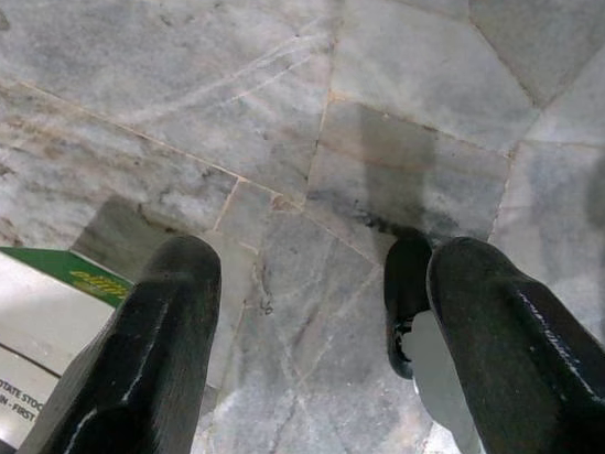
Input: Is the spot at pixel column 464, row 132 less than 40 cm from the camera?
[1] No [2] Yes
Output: 1
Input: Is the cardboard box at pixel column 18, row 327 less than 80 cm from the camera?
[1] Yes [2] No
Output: 1
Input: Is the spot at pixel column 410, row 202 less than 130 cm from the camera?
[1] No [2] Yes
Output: 2
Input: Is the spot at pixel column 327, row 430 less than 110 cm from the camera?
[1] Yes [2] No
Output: 1
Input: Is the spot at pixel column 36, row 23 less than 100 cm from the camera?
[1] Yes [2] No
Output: 1
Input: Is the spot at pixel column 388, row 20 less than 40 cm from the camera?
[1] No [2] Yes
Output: 1
